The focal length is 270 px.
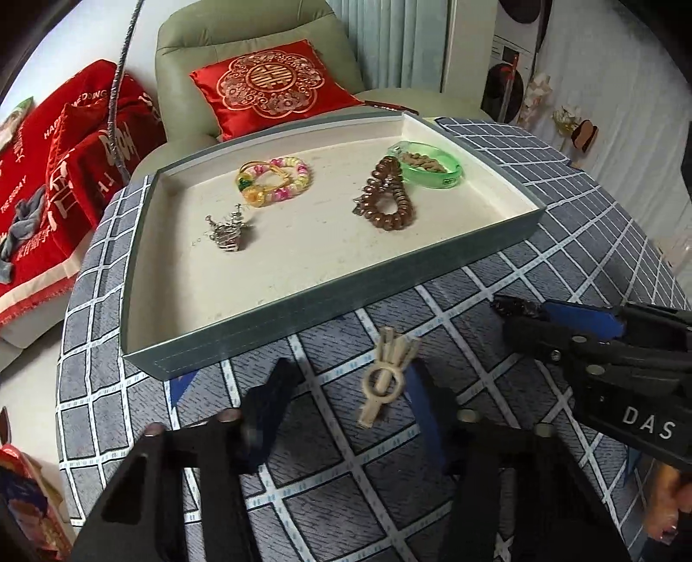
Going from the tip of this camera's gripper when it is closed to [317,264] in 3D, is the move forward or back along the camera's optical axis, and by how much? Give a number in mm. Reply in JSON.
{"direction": "forward", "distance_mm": 31}

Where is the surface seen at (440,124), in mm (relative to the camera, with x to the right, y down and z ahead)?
(144, -271, 341)

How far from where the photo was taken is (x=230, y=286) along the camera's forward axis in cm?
15.2

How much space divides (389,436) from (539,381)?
0.093 m

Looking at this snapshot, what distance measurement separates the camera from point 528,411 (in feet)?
0.361

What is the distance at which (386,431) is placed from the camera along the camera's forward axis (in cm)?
11.0

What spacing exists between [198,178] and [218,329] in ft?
0.679

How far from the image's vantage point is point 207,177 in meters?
0.229

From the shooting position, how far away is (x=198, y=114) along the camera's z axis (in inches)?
23.91

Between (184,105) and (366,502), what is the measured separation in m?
1.017

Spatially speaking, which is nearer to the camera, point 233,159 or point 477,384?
point 477,384

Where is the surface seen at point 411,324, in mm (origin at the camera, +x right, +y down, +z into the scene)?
(34, 16, 142)

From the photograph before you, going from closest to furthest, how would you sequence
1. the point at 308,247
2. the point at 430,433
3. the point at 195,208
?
the point at 430,433, the point at 308,247, the point at 195,208

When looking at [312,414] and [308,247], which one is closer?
[312,414]

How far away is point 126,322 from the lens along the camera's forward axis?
100mm

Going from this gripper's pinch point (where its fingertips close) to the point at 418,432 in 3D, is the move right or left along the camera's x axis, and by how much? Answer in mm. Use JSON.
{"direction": "right", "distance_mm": 32}

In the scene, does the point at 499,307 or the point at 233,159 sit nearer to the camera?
the point at 499,307

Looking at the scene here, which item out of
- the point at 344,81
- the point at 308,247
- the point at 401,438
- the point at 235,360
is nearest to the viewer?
the point at 401,438

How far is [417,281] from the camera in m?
0.153

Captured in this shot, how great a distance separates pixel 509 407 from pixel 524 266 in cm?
10.9

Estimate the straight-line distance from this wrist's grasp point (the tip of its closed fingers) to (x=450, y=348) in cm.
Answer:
5.5

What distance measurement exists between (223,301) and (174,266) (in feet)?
0.193

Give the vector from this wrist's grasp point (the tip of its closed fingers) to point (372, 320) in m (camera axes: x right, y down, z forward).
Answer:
(0.013, -0.021, 0.013)

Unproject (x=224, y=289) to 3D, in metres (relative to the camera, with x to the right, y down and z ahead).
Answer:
(-0.076, -0.004, 0.150)

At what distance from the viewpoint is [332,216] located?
0.612 ft

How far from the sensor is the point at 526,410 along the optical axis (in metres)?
0.110
